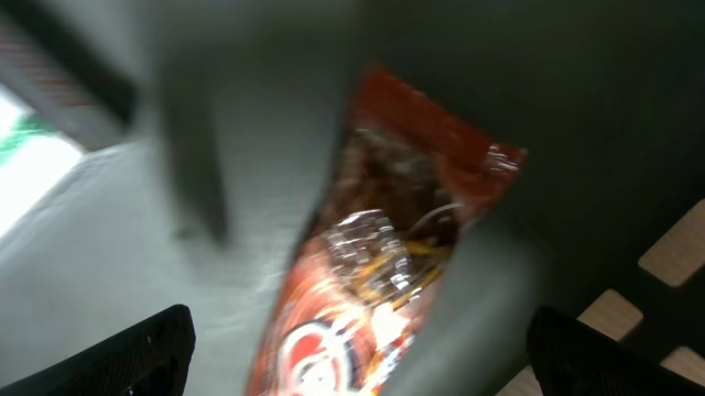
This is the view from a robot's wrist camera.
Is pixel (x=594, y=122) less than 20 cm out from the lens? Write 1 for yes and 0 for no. 1
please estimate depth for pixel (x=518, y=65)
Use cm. approximately 9.7 cm
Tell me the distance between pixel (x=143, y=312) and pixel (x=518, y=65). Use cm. approximately 13.8 cm
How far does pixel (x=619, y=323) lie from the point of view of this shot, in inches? approximately 4.0 in
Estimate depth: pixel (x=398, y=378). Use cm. approximately 13.1 cm
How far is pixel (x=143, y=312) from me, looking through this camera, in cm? approximately 11.7 cm
